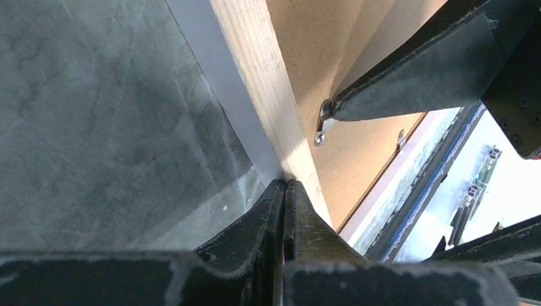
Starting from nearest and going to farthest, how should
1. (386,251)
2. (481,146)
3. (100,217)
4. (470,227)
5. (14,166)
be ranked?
(14,166) < (100,217) < (386,251) < (481,146) < (470,227)

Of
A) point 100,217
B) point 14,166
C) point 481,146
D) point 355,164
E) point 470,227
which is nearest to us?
point 14,166

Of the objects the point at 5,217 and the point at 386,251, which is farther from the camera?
the point at 386,251

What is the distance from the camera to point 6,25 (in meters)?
0.076

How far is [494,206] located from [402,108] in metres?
1.159

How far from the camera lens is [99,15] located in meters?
0.087

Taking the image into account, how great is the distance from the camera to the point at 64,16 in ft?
0.268

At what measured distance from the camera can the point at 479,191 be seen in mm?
879

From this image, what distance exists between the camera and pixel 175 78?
0.110m

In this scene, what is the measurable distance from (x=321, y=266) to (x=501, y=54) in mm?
154

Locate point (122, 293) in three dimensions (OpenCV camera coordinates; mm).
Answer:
(-12, 12, 33)

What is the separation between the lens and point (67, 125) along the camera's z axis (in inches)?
3.67

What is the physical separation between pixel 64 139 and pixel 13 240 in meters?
0.028

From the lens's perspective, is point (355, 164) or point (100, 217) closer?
point (100, 217)

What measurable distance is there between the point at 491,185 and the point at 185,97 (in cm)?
117.5

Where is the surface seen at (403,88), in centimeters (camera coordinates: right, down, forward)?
(5.6, -2.7, 15.2)

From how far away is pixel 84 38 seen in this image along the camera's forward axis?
0.286ft

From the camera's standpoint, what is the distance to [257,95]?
108 millimetres

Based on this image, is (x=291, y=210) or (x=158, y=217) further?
(x=158, y=217)

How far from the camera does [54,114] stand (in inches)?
3.54

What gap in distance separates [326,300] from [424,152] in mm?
376

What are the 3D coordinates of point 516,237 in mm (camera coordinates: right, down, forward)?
(70, 24, 101)

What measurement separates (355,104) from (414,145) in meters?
0.143
